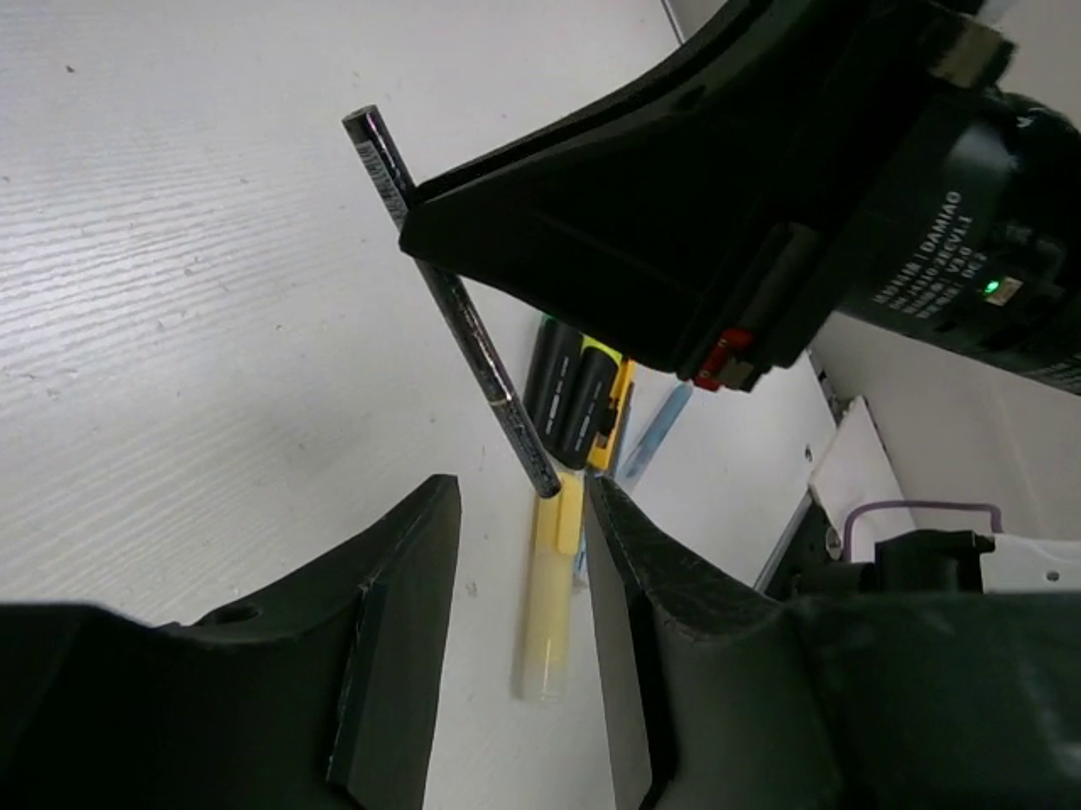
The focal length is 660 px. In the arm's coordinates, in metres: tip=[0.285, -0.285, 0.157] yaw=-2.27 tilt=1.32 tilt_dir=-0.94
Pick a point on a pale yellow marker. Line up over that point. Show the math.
Pale yellow marker: pixel (558, 523)
Spot straight below the gripper: (265, 550)
Error right in the picture: about 0.148 m
Error up in the picture: about 0.026 m
Picture right, in the arm's axes = (cos(yaw), sin(yaw)) = (cos(-2.27), sin(-2.27)) = (-0.644, -0.765)
Picture up, in the arm's axes = (-sin(yaw), cos(yaw)) = (0.765, -0.644)
Move = error right * picture right + error up * picture up = 0.148 * (-0.644, -0.765) + 0.026 * (0.765, -0.644) = (-0.075, -0.130) m
Target = tip + move = (0.285, -0.285) + (-0.075, -0.130) = (0.210, -0.415) m
Distance to move = sqrt((-0.075)^2 + (-0.130)^2) = 0.150 m
Lined up already (within 0.02 m)? 0.150 >= 0.02, so no
